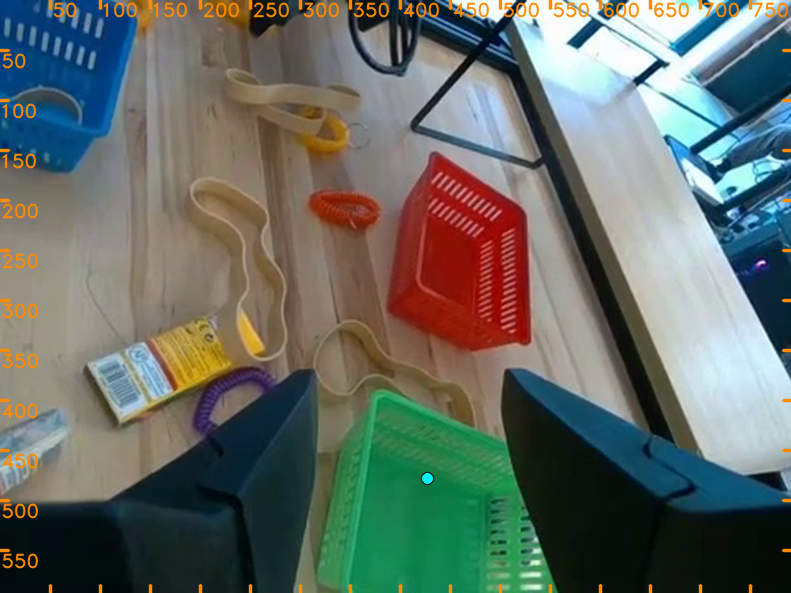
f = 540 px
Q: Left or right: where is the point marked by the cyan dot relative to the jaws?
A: right
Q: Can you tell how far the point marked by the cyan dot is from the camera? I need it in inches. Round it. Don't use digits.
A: fifteen inches
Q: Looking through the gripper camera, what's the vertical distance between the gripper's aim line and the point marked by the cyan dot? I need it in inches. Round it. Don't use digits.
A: eight inches down
